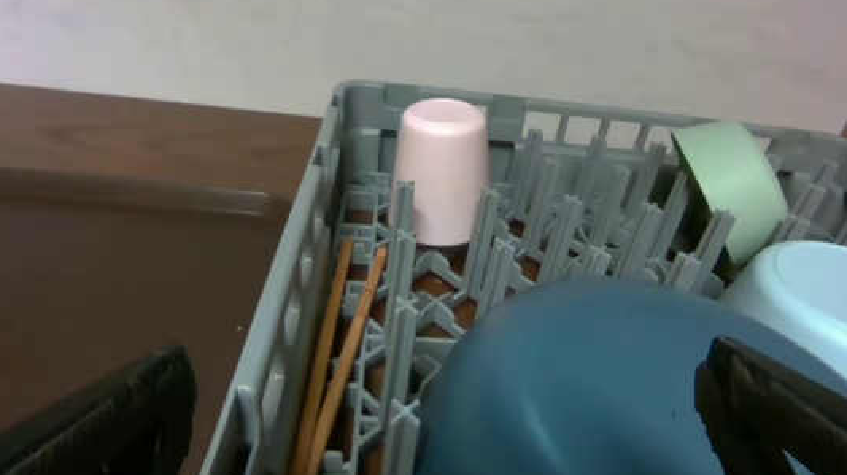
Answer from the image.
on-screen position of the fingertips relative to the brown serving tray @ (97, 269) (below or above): below
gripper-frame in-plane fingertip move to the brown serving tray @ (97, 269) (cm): left: 23, down: 12
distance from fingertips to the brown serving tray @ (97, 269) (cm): 34
